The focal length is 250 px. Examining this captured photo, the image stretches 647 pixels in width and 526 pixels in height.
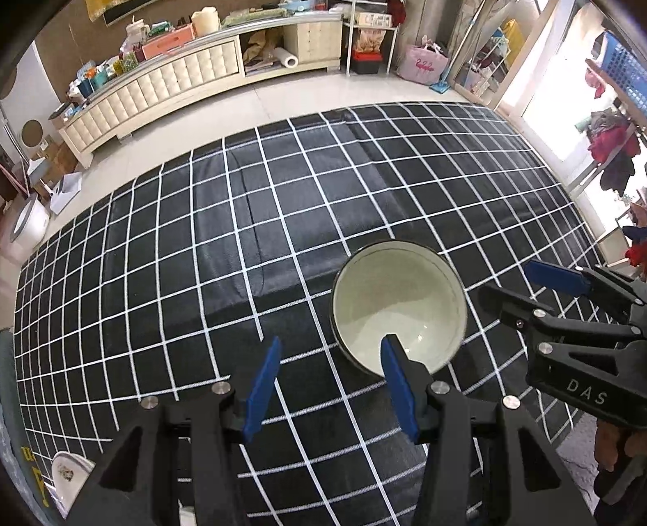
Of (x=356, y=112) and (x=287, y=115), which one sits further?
(x=287, y=115)

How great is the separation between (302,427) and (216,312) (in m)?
0.126

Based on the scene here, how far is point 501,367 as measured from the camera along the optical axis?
19.0cm

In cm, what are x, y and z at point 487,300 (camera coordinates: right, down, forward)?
(9.3, 2.0, 12.0)

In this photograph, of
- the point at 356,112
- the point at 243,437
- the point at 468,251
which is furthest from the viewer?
the point at 356,112

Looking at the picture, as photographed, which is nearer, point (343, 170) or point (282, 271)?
point (282, 271)

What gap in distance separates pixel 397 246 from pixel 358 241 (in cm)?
6.4

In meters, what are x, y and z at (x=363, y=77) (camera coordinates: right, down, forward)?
(0.233, -1.113, 1.190)

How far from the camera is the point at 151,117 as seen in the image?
0.956 meters

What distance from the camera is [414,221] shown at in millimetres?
256

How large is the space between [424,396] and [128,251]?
12.65 inches

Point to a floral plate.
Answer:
[68,476]

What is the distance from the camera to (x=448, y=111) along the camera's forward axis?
36.5 centimetres

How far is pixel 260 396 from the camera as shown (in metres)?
0.079

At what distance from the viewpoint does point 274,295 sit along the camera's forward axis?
0.723 ft

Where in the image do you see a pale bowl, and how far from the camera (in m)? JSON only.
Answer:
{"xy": [397, 305], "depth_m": 0.209}

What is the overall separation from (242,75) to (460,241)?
4.541ft

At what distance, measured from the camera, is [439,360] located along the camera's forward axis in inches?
5.91

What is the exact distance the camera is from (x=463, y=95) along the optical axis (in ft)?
4.054
